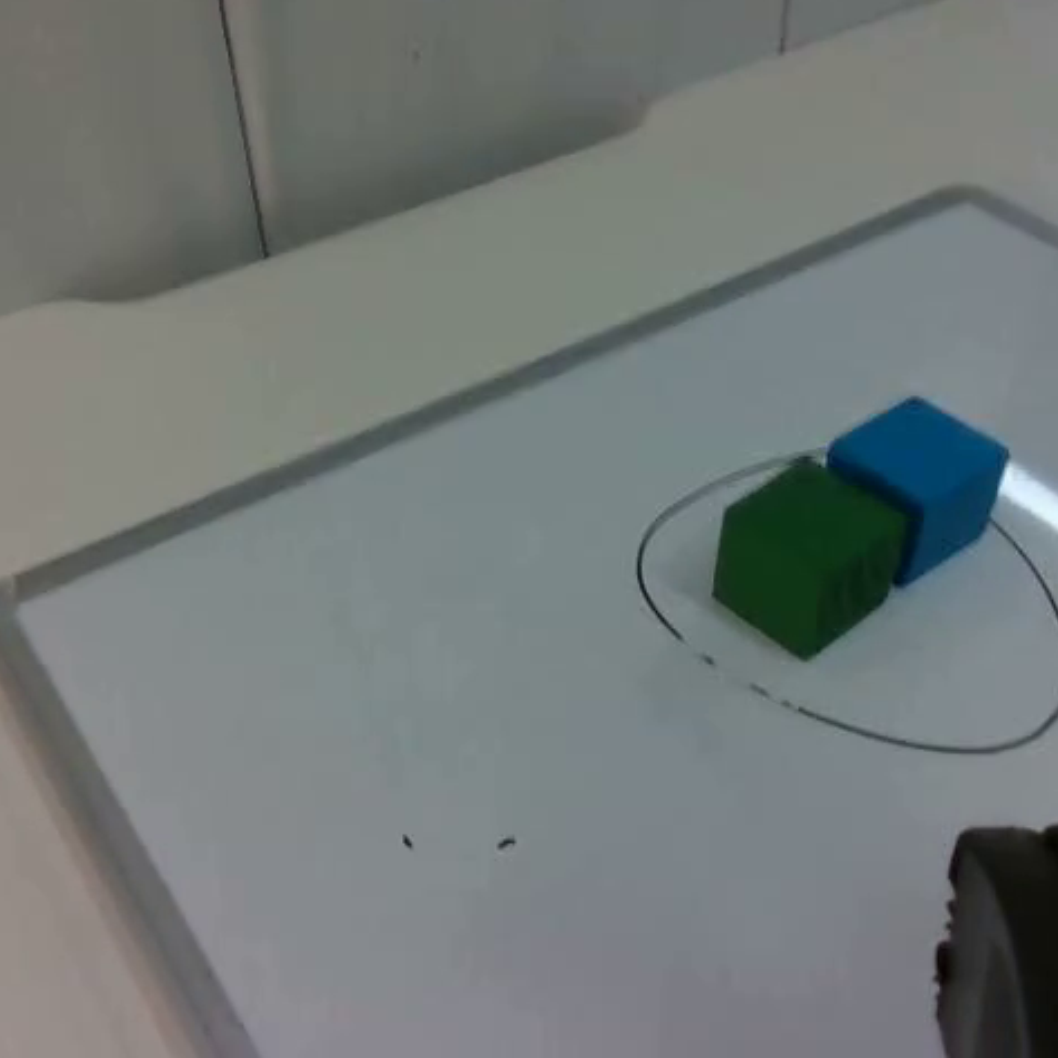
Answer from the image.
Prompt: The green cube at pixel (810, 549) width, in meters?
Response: 0.071 m

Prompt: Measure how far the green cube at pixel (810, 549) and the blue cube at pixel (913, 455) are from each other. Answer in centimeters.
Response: 7.1 cm

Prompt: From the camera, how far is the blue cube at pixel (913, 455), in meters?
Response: 0.536 m

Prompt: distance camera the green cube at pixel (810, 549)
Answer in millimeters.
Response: 499 mm

